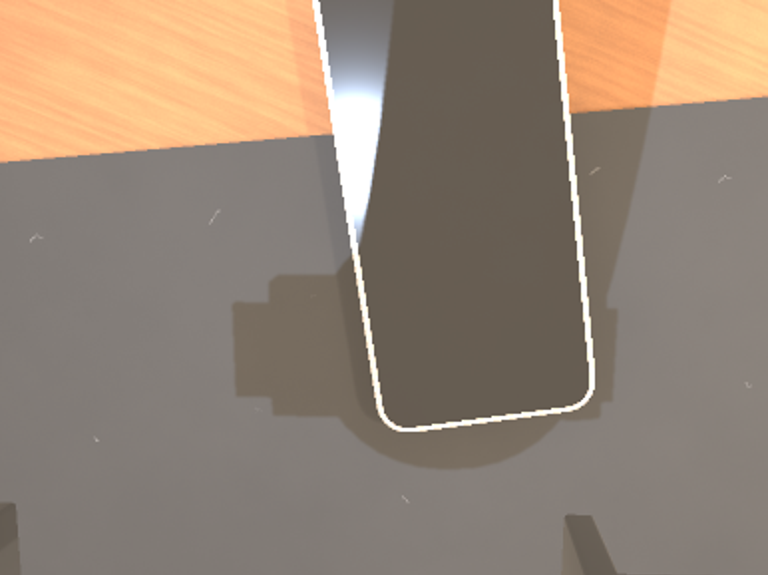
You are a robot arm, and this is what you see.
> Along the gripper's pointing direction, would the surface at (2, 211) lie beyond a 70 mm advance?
Yep
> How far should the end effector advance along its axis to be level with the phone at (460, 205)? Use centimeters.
16.4 cm
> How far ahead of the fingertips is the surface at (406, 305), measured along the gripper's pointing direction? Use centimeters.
16.5 cm
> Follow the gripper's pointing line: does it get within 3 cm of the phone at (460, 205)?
Nope
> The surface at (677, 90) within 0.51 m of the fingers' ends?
Yep
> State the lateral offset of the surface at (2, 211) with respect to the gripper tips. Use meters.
Left by 0.123 m
